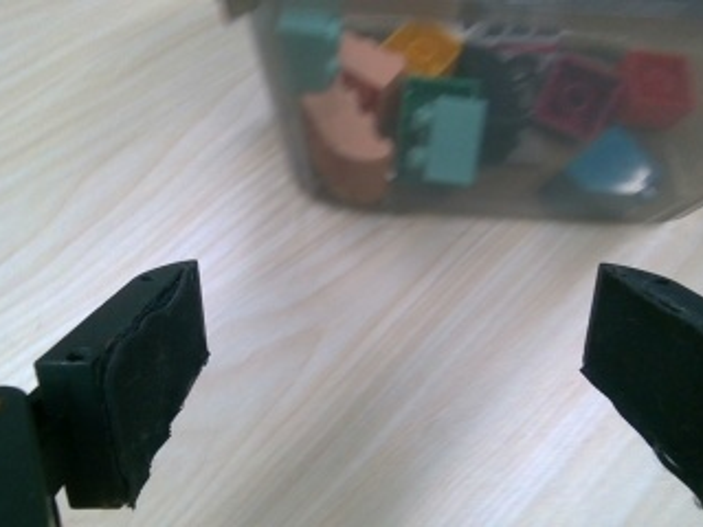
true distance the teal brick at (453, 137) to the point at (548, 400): 11 cm.
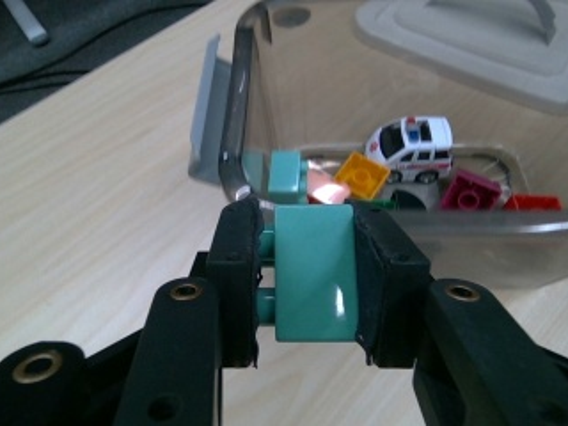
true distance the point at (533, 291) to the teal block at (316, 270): 25 cm.
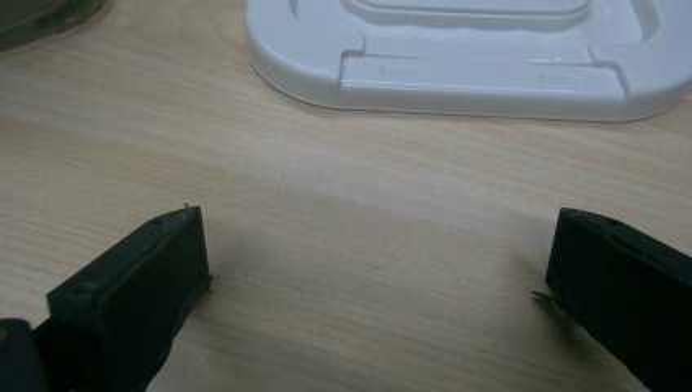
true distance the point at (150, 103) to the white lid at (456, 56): 11 cm.
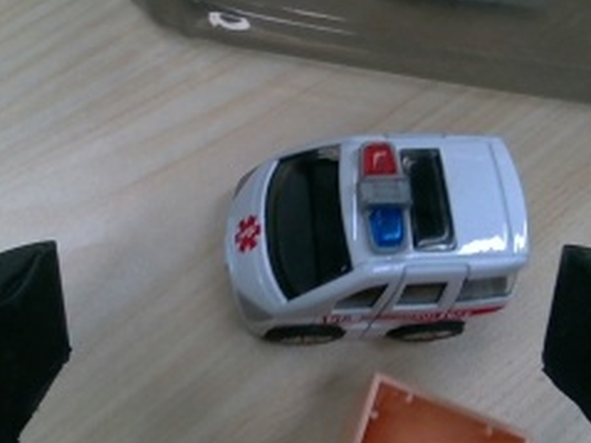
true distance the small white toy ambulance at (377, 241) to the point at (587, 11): 13 cm.
